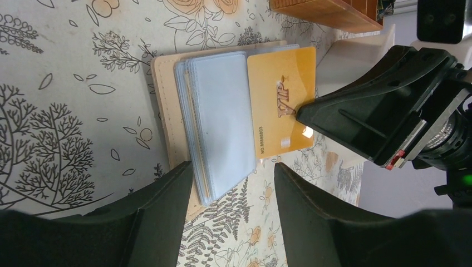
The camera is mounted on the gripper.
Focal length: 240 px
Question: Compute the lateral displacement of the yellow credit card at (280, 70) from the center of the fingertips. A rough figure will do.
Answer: right: 0.03 m

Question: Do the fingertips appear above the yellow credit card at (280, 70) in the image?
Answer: no

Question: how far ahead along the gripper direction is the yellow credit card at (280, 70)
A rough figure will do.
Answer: 0.07 m

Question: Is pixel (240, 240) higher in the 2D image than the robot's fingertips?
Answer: no

